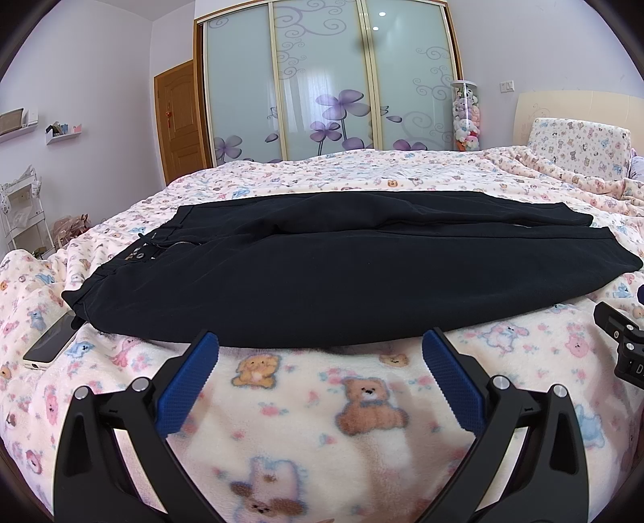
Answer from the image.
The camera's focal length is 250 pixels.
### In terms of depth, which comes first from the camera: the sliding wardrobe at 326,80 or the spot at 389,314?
the spot at 389,314

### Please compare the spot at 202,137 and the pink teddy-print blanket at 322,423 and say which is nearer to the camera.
the pink teddy-print blanket at 322,423

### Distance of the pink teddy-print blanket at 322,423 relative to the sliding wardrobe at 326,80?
approx. 96.5 inches

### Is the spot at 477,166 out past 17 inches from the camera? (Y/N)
Y

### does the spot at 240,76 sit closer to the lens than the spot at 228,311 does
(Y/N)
N

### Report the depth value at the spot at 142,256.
approx. 13.5 inches

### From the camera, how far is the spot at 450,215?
approx. 12.7 inches

